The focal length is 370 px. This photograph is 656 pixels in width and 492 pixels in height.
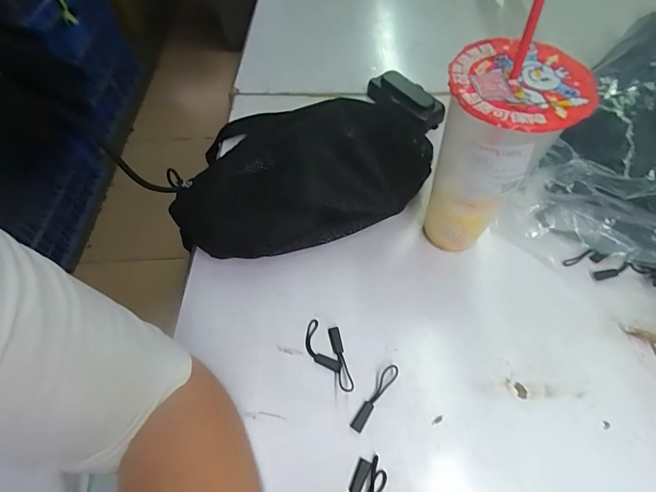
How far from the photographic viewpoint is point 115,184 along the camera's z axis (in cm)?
139.5

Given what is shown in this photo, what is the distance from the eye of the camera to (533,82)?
0.239 metres

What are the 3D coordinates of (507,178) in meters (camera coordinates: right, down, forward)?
(0.129, -0.048, 0.267)

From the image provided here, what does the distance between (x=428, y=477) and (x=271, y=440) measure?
12.3cm

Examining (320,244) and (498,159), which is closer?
(498,159)

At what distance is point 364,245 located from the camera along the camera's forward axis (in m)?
0.361

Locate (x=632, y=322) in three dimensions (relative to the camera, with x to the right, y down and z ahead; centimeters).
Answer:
(27.6, 6.9, 33.6)

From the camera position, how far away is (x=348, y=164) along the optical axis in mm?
353

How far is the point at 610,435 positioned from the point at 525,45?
296 mm

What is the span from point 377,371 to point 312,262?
0.380ft

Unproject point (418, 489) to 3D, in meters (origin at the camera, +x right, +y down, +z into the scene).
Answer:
(0.067, 0.182, 0.277)

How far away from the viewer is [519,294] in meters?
0.351

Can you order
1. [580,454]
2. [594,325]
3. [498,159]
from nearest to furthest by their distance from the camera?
[498,159] < [580,454] < [594,325]

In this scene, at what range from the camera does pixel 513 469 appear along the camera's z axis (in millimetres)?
282

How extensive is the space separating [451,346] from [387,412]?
0.264 ft

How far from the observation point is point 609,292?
0.351 meters

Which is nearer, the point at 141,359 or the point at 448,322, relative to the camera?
the point at 141,359

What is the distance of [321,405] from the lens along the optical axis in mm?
307

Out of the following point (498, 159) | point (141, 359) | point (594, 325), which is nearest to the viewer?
point (141, 359)

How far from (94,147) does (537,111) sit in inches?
58.56

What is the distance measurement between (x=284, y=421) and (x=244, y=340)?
0.263 ft

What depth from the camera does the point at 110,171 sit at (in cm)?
138.1

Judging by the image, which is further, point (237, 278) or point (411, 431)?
point (237, 278)
